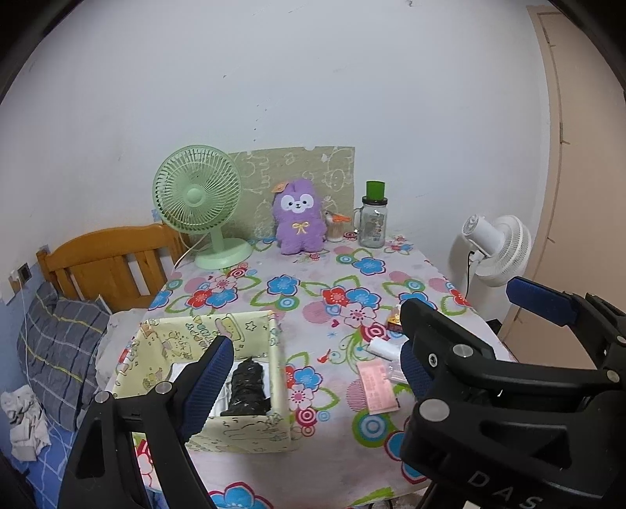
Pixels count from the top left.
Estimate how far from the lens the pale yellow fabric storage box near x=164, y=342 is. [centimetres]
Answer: That's 29.7 cm.
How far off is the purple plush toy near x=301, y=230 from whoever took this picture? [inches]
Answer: It's roughly 25.3 in from the lens.
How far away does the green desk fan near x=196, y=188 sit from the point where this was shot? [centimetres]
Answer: It's 45.7 cm away.
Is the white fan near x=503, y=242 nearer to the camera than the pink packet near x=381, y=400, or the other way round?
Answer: It looks like the pink packet is nearer.
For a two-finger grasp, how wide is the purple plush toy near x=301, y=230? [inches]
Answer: Probably around 4.9 in.
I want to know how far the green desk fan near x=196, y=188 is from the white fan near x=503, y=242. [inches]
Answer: ~38.0 in
